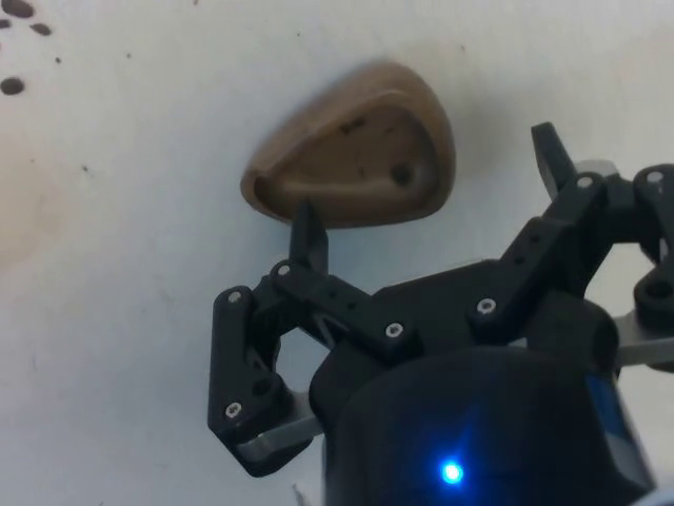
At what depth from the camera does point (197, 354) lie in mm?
389

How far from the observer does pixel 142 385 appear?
40.5 cm

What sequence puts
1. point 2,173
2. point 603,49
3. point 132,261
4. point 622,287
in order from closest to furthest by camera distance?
point 603,49, point 2,173, point 132,261, point 622,287

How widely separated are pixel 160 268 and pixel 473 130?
0.174m

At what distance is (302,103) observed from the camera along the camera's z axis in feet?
0.915

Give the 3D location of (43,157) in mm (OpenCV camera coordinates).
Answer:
(-132, -48, 290)

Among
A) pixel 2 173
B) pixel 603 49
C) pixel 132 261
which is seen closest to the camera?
pixel 603 49

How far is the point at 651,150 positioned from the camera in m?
0.305

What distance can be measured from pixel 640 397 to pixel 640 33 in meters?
0.270

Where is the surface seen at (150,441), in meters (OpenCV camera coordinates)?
(-0.131, 0.122, 0.447)

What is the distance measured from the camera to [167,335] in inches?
14.78

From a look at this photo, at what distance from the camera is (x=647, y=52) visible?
27.1 cm

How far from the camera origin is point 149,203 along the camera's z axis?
0.311m

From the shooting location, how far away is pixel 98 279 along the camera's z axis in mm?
342

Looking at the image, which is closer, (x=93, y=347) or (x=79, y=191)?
(x=79, y=191)

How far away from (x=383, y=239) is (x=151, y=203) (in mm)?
118

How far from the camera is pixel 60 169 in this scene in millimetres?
295

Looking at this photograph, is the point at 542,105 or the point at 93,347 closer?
the point at 542,105

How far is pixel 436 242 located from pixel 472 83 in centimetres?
9.1

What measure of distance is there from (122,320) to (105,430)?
11.2 centimetres

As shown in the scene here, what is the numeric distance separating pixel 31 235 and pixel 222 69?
135 mm

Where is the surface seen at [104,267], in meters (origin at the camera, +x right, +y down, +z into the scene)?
(-0.122, 0.001, 0.337)
